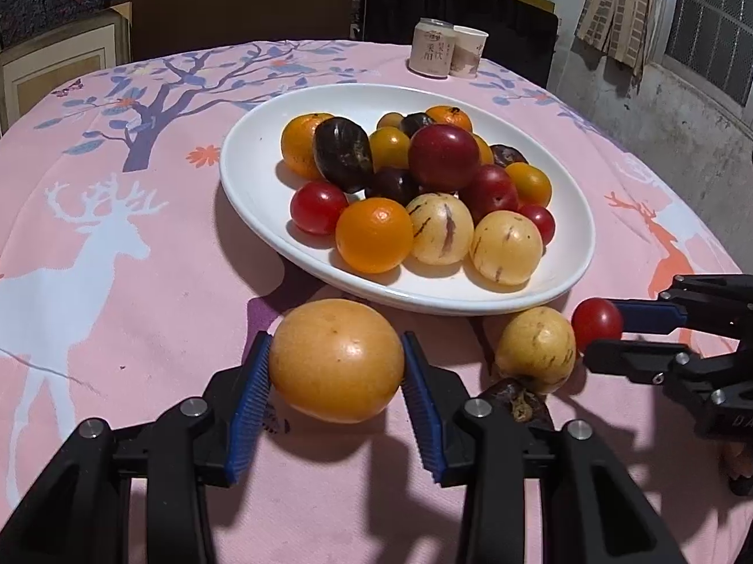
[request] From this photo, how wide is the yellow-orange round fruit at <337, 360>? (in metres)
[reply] ~0.043 m
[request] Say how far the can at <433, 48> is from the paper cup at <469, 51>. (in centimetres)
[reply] ~7.4 cm
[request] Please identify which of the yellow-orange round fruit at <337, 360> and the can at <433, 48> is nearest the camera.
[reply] the yellow-orange round fruit
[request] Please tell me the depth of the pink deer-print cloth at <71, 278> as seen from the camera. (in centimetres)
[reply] ~16.1 cm
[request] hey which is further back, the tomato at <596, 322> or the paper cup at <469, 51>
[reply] the paper cup
